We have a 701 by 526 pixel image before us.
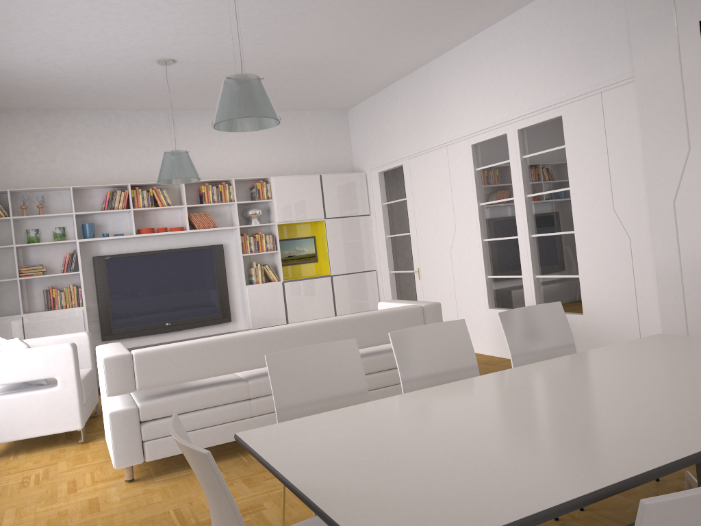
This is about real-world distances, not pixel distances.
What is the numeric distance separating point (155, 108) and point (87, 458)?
16.2 ft

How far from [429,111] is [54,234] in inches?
191

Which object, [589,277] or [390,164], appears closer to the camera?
[589,277]

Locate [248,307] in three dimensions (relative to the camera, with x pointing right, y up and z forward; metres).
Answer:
(-1.39, -0.77, 8.23)

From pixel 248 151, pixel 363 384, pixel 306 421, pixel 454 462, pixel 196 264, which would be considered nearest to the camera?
pixel 454 462

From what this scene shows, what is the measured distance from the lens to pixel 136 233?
792 cm

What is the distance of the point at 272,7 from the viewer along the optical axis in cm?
520

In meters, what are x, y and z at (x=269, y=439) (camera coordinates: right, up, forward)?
(-0.29, -0.68, 2.19)

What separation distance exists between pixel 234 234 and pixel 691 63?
231 inches

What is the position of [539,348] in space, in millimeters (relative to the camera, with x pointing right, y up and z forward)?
(1074, -558, 3456)

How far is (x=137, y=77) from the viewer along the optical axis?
669cm

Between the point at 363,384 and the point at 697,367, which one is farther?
the point at 363,384

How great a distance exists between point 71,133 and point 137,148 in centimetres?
81

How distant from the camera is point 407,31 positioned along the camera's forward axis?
618cm

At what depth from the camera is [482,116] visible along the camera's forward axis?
6553 mm

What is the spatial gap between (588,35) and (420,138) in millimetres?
2761

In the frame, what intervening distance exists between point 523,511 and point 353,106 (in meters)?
8.28

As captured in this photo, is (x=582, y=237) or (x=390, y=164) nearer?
(x=582, y=237)

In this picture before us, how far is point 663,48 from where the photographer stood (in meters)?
4.41

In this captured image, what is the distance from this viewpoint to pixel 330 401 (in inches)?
114

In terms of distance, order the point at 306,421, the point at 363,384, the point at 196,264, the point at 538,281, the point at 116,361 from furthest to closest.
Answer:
the point at 196,264
the point at 538,281
the point at 116,361
the point at 363,384
the point at 306,421

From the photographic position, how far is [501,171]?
6432 mm

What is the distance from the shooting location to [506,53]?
20.1 feet
